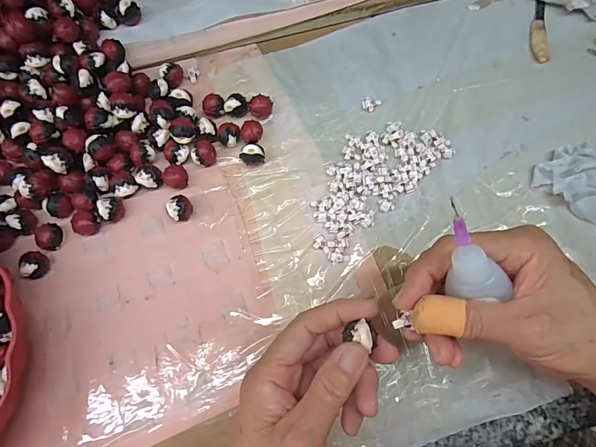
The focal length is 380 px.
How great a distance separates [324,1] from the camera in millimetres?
354

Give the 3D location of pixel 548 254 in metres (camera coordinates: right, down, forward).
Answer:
(0.129, 0.016, 0.196)

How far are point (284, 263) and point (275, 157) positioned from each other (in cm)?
9.3

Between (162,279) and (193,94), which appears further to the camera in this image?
(193,94)

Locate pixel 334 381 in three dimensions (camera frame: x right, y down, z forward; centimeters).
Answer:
(1.9, 8.4, 20.3)

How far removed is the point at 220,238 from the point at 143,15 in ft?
0.74

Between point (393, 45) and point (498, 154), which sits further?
point (393, 45)

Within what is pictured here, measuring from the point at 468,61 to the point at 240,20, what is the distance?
217 mm

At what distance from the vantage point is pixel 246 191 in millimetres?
316

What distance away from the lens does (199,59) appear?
1.188 ft

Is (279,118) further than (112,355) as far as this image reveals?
Yes

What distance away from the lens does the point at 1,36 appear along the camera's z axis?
1.006ft

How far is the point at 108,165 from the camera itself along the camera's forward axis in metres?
0.31

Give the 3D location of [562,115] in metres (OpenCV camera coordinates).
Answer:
(0.234, -0.096, 0.335)

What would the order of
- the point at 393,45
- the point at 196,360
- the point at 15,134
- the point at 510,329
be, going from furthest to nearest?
the point at 393,45 > the point at 15,134 > the point at 196,360 > the point at 510,329

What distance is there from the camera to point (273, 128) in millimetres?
335

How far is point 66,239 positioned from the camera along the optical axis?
30.6cm

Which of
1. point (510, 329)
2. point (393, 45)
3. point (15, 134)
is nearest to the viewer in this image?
point (510, 329)

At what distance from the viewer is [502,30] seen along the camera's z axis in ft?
1.21

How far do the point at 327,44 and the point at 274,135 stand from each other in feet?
0.37

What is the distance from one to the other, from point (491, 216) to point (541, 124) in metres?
0.10

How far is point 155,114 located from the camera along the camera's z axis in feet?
1.00

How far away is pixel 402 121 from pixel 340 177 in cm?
8.1
